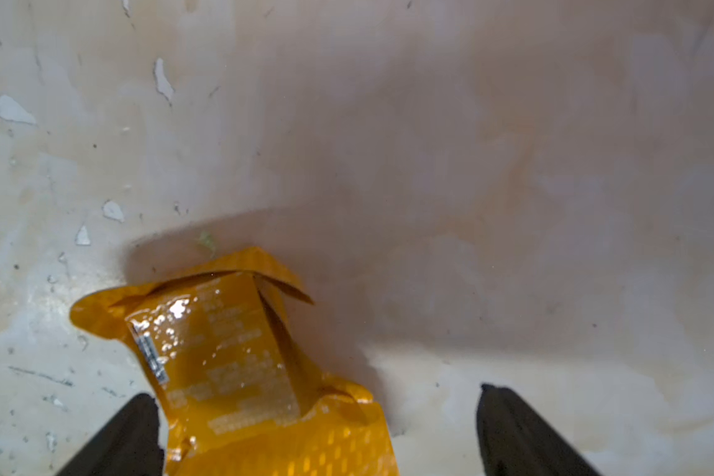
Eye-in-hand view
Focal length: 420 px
Q1. What lateral and vertical jog brings the TCP onto the line toward the orange foil-wrapped cookie near (279, 450)?
A: 1.2cm to the left, 2.8cm up
B: 1.2cm to the left, 2.8cm down
A1. B

Q2. How far must you still advance to be level with the orange foil-wrapped cookie near (279, 450)?
A2. 1.0cm.

